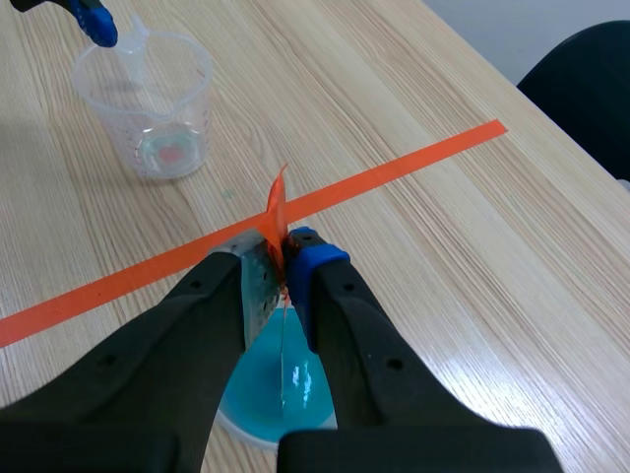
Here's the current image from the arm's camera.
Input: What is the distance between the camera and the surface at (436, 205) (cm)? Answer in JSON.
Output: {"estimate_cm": 35.6}
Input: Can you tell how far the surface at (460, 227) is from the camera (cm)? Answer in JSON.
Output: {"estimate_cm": 34.8}
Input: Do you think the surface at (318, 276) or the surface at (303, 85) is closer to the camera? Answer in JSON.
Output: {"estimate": "surface at (318, 276)"}
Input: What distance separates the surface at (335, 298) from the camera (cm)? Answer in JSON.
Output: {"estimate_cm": 8.6}
